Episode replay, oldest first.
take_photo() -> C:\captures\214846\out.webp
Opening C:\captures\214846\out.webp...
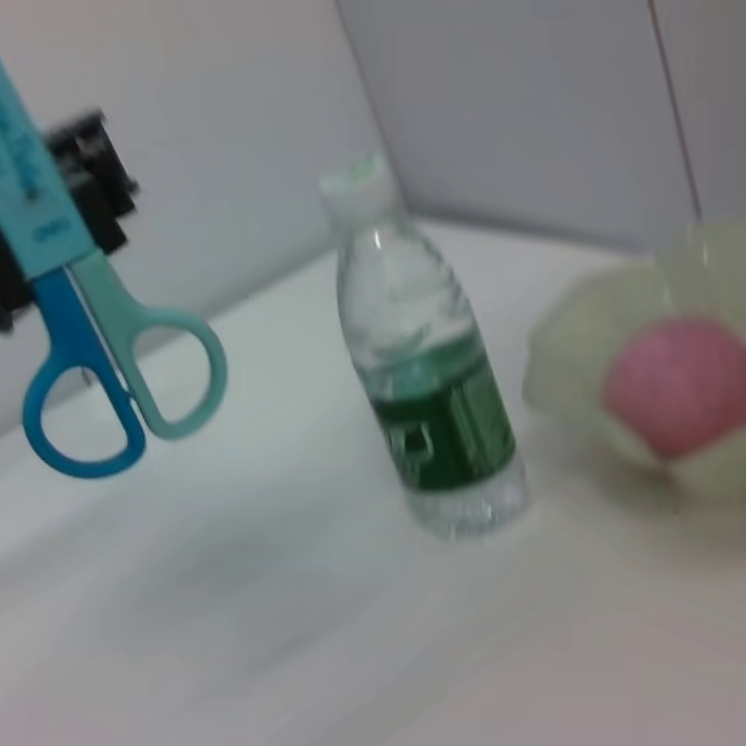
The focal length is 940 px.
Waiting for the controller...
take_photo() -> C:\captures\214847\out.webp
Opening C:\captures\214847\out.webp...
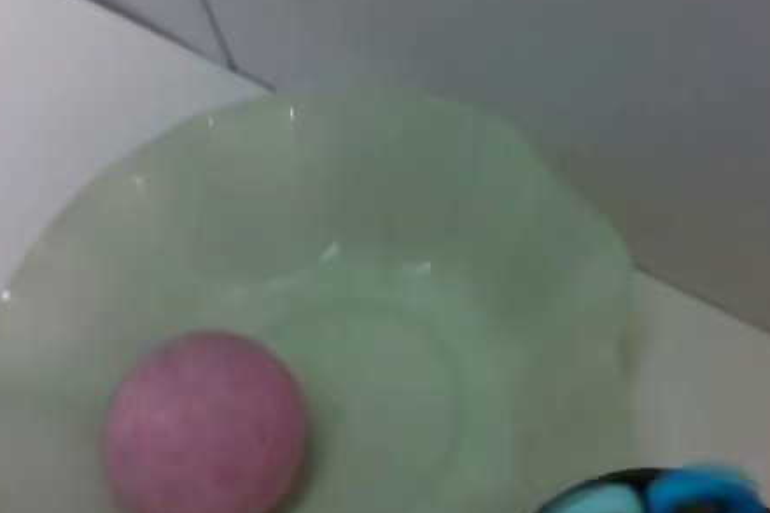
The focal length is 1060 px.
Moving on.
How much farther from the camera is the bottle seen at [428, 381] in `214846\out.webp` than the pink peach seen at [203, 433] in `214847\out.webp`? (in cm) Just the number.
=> 9.2
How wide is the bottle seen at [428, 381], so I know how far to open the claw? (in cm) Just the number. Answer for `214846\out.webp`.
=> 5.8
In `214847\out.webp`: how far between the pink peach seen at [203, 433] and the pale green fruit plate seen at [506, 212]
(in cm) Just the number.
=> 12.9
